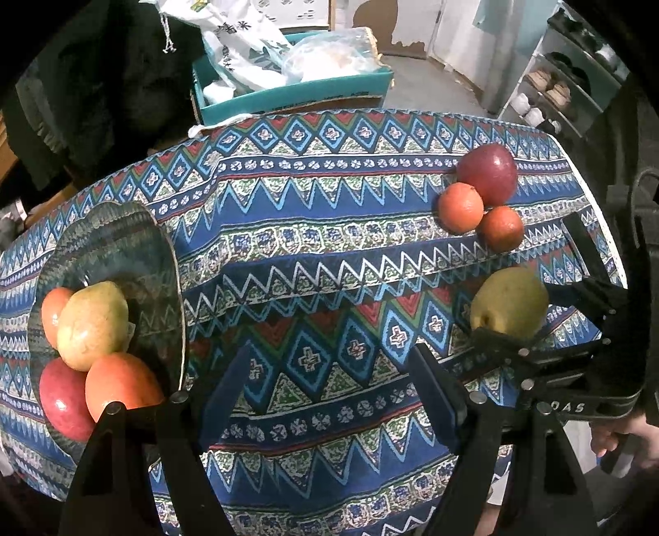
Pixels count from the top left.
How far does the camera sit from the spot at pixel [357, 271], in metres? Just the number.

0.19

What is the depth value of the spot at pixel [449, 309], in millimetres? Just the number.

194

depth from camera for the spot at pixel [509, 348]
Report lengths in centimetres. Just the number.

12

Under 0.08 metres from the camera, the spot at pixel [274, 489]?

Nope.

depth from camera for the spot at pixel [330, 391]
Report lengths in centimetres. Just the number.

15

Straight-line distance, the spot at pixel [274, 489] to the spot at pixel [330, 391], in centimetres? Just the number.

8

